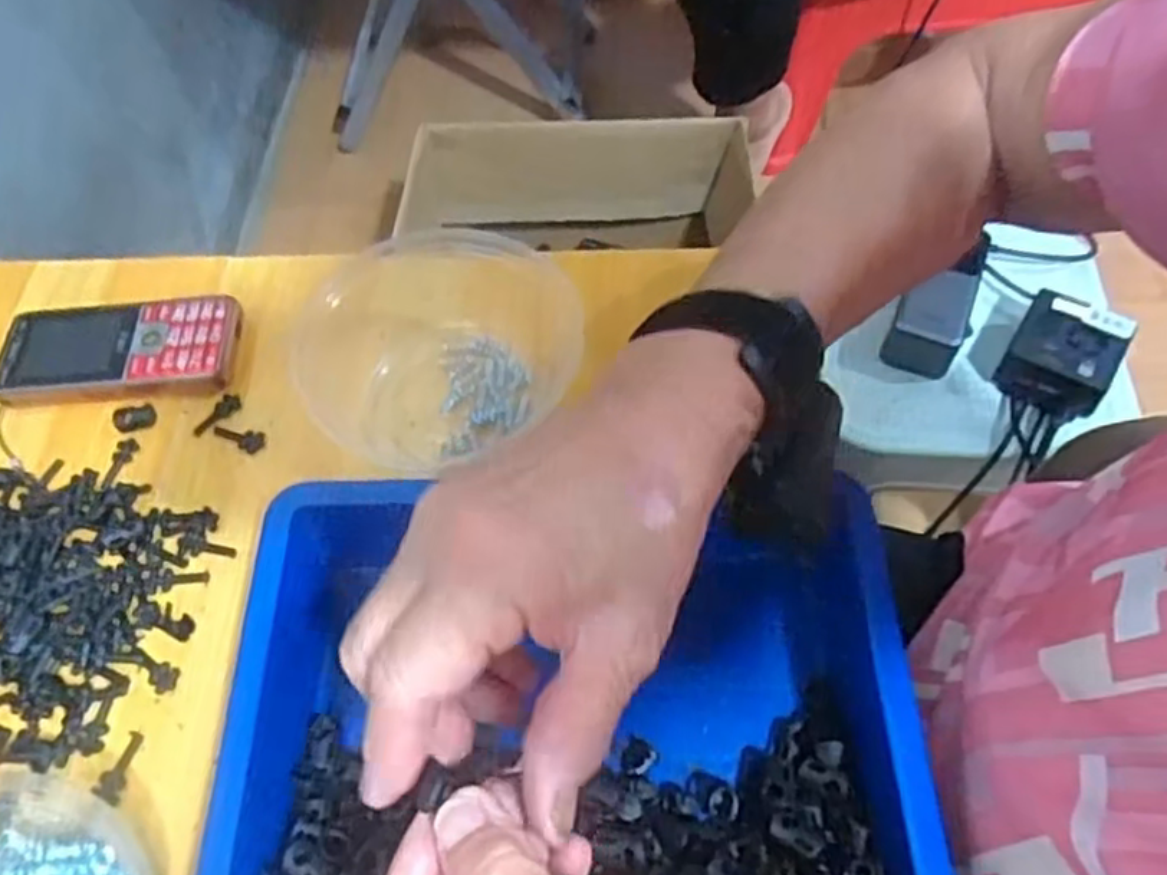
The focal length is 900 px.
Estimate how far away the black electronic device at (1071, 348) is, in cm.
70.1
